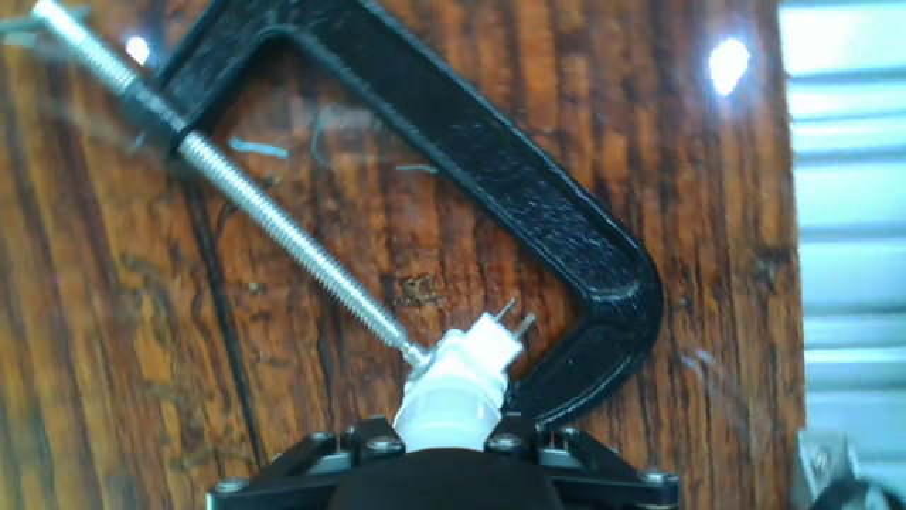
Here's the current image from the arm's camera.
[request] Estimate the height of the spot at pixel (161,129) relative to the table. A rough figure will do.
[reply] 3cm.
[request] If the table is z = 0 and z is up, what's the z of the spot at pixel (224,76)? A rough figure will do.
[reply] 2cm.
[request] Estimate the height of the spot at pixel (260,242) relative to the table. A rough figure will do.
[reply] 0cm.
